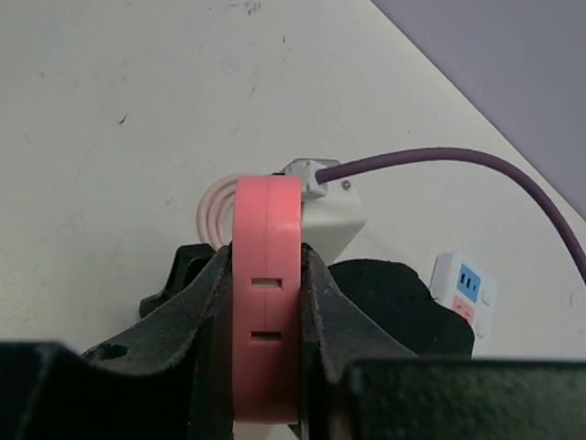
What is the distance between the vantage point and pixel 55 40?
411 mm

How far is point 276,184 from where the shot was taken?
126 mm

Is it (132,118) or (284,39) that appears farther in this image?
(284,39)

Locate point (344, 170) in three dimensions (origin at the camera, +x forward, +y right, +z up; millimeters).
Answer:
(295, 30, 29)

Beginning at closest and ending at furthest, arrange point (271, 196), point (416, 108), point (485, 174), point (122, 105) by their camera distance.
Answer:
point (271, 196) → point (122, 105) → point (416, 108) → point (485, 174)

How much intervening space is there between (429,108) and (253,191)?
23.82 inches

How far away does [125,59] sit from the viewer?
0.44m

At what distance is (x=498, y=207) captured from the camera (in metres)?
0.70

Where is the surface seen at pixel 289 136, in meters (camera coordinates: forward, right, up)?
(0.525, -0.003, 0.087)

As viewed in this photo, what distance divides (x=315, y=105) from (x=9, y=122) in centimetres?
30.5

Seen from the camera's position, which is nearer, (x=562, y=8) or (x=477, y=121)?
(x=562, y=8)

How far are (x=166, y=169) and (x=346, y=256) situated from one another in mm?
203

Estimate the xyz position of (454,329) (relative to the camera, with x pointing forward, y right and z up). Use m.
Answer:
(0.208, 0.066, -0.044)

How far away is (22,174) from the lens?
0.37 meters

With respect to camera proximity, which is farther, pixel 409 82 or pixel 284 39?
pixel 409 82

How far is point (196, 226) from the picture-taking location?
0.44m

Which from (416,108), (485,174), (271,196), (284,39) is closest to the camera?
(271,196)

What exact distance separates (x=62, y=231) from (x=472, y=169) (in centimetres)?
53.3

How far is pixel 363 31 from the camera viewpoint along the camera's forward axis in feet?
2.11

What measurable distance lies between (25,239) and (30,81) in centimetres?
12.7

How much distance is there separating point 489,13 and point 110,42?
462 millimetres

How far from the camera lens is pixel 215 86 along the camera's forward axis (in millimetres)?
490

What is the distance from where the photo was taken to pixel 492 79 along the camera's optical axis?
2.304 ft
